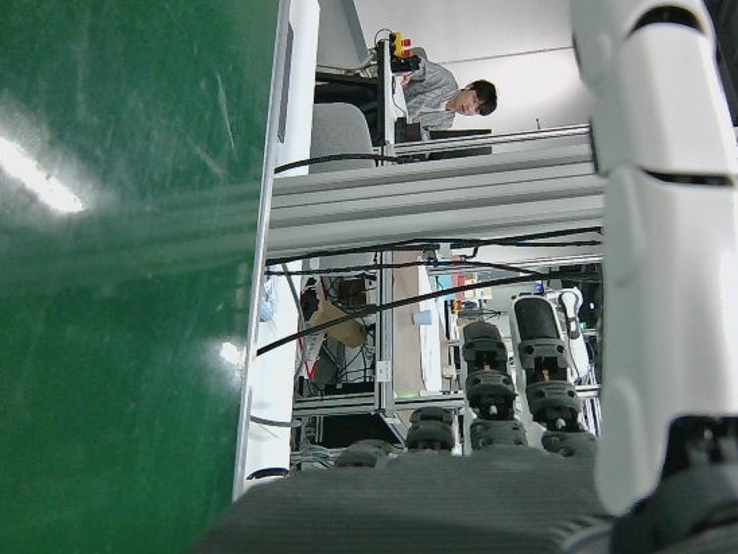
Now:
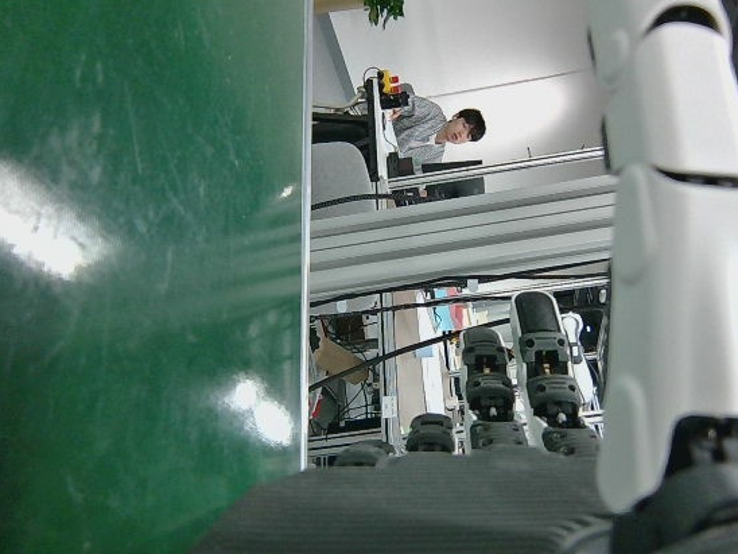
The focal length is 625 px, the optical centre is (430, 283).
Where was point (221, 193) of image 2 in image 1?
[161, 135]
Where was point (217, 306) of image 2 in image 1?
[148, 246]
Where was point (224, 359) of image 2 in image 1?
[153, 298]
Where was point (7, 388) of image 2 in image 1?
out of view
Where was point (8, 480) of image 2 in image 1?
out of view
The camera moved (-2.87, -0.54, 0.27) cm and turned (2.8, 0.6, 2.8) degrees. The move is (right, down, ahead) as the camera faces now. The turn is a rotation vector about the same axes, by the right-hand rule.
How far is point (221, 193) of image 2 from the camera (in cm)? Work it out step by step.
Same point in image 1: (161, 135)
Lens distortion: small
With the camera's turn undone = (161, 135) rotated by (-2.8, -0.6, -2.8) degrees = (150, 180)
Parallax in x = 150 - 221 = -71 px
Pixels from centre = 150 - 430 = -280 px
Depth = (focal length · move right - pixels from centre · move ahead) / parallax = (625 · (-2.87) - (-280) · 0.27) / (-71) = (-1793.75 - (-75.6)) / (-71) = -1718.15 / (-71) = 24.2 cm
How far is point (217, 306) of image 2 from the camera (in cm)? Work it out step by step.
Same point in image 1: (148, 246)
Lens distortion: small
With the camera's turn undone = (148, 246) rotated by (-2.8, -0.6, -2.8) degrees = (140, 290)
Parallax in x = 140 - 217 = -77 px
Pixels from centre = 140 - 430 = -290 px
Depth = (focal length · move right - pixels from centre · move ahead) / parallax = (625 · (-2.87) - (-290) · 0.27) / (-77) = (-1793.75 - (-78.3)) / (-77) = -1715.45 / (-77) = 22.3 cm
